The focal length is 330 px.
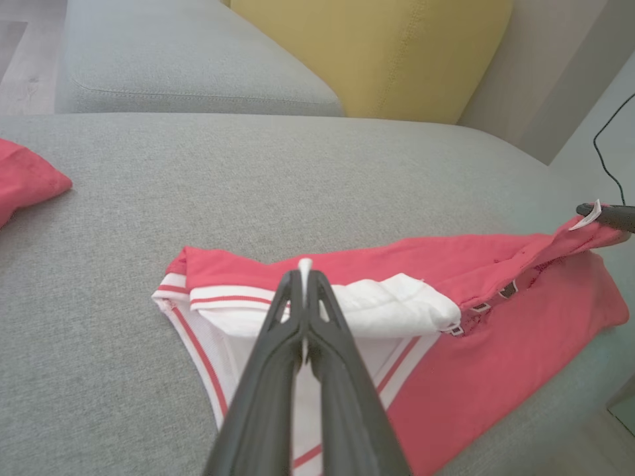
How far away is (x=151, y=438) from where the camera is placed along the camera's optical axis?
6.27 inches

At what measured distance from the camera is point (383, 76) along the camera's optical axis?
69.8 cm

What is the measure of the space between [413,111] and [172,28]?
0.600 metres

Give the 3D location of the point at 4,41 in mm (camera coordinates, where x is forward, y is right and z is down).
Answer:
(1262, -1378, -868)

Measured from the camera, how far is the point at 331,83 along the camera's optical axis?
813 millimetres

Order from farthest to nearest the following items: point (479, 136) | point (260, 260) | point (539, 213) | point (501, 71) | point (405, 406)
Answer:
point (501, 71) → point (479, 136) → point (539, 213) → point (260, 260) → point (405, 406)

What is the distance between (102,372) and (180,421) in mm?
50

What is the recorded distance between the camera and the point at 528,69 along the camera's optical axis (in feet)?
2.369

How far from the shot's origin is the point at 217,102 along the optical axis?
1.912 ft

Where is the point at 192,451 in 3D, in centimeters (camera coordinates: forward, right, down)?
(16.2, -6.4, 10.9)

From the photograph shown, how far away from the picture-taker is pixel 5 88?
99.6 centimetres

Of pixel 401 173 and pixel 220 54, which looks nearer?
pixel 401 173

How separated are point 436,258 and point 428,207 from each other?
4.05 inches

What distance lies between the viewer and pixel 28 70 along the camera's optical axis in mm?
1125

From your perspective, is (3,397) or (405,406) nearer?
(3,397)

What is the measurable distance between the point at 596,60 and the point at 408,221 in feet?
2.375

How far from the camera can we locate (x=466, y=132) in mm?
653

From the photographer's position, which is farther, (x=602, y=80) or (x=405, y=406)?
(x=602, y=80)

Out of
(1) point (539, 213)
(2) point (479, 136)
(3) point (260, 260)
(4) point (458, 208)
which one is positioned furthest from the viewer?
(2) point (479, 136)

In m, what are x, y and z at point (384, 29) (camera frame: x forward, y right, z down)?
(0.660, 0.139, -0.433)

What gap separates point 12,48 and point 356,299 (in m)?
1.884

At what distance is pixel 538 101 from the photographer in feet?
2.365

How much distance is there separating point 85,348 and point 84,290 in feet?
0.129
